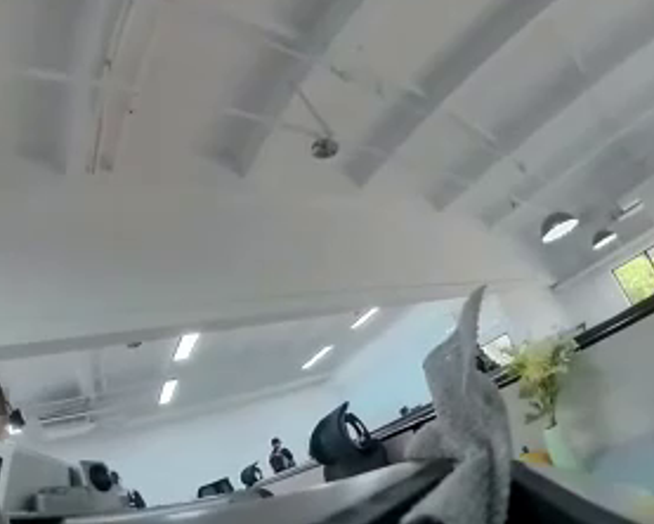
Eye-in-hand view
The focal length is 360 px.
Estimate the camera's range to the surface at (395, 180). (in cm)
about 418.2 cm

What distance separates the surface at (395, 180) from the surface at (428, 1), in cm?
about 207.7 cm

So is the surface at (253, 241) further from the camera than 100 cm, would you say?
yes

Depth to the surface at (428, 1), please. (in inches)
about 95.3 in

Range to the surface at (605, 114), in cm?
about 354.4 cm

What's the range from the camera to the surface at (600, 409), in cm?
about 55.5 cm

